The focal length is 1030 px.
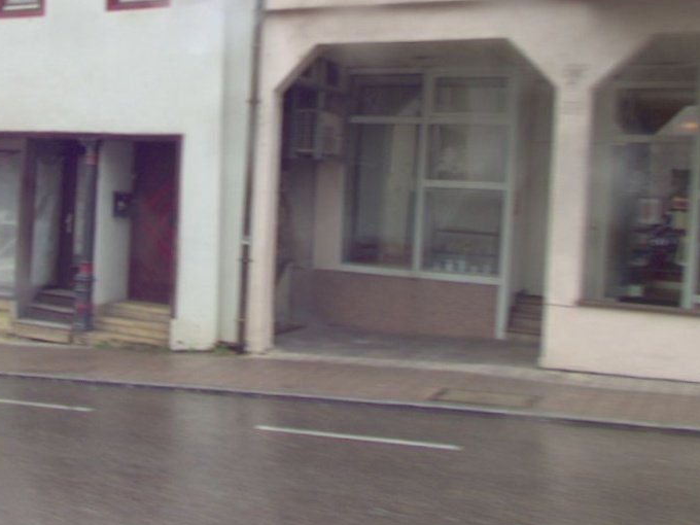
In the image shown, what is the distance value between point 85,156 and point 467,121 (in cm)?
496

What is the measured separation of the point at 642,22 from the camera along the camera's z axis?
10.3 metres

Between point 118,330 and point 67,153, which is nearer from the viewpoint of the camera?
point 118,330

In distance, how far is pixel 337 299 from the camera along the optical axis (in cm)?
1367

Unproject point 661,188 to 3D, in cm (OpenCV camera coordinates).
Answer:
(366, -90, 1375)

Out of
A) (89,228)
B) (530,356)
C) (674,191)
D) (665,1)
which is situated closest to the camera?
(665,1)

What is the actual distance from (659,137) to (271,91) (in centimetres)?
502

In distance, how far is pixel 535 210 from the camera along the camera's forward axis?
14.2 metres

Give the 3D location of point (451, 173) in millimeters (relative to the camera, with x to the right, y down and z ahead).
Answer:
(1224, -1103, 13629)

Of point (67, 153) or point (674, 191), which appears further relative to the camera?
point (674, 191)

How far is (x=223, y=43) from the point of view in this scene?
1168 cm

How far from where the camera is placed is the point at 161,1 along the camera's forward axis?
12038mm

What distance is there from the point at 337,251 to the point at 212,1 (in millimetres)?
3678

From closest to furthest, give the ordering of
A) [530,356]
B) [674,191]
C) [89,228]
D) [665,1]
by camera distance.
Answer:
[665,1], [530,356], [89,228], [674,191]

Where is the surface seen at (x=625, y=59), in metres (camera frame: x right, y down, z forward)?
(2.49, -1.86, 10.39)

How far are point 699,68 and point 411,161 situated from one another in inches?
134

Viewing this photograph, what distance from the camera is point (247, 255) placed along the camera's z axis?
454 inches

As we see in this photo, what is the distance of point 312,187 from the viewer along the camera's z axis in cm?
1381

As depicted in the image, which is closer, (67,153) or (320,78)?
(320,78)

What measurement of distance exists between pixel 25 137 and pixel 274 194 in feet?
11.4

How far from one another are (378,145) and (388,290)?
1.90 metres

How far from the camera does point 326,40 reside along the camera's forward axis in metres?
11.3

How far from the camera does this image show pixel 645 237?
15.2 meters
